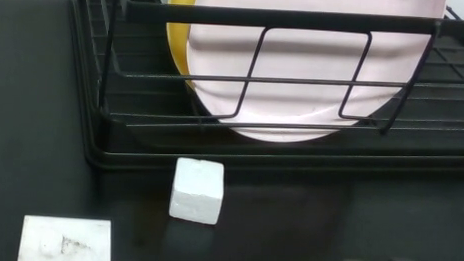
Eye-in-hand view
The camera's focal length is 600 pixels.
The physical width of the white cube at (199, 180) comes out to 3.5 centimeters.
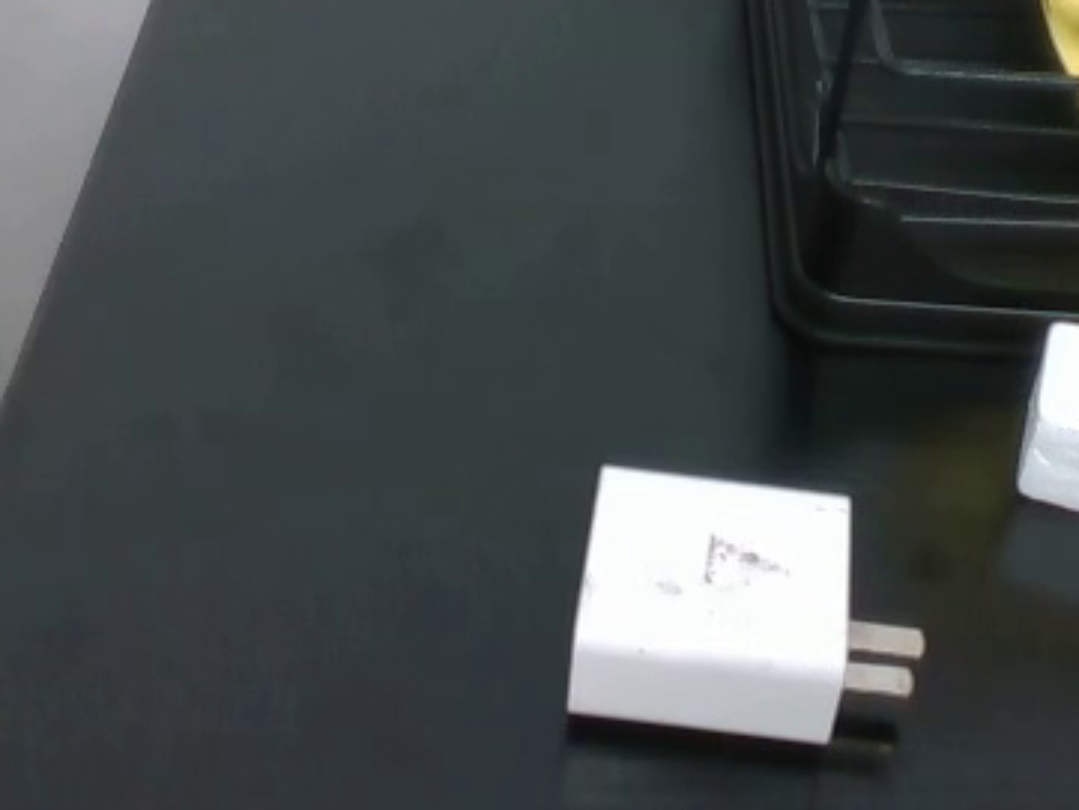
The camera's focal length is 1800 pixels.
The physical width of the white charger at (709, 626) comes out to 4.9 centimeters.
